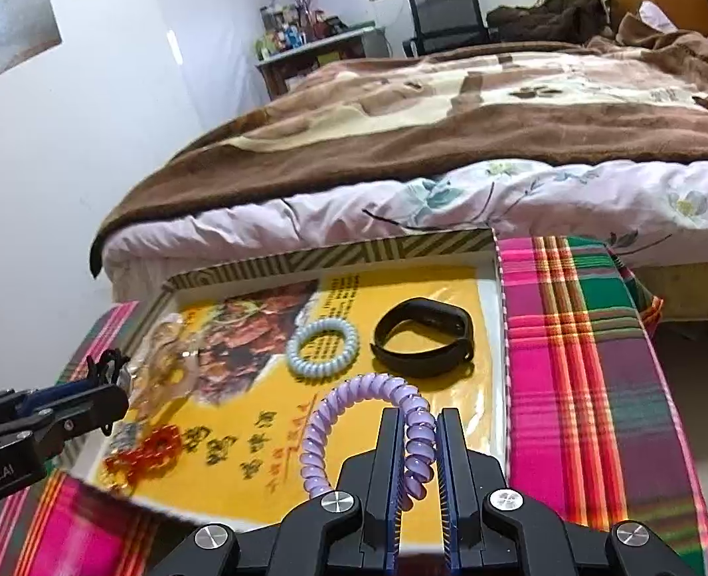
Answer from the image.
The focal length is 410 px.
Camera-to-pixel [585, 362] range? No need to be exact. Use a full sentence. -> From where the picture was taken, pixel [585, 362] is about 21 cm away.
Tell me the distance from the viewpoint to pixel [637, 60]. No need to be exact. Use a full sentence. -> The depth of pixel [637, 60] is 106 cm.
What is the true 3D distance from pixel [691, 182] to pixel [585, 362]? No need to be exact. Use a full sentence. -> Taking depth into account, pixel [691, 182] and pixel [585, 362] are 45 cm apart.
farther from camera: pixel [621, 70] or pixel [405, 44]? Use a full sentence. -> Between pixel [621, 70] and pixel [405, 44], the greater distance from the camera belongs to pixel [405, 44].
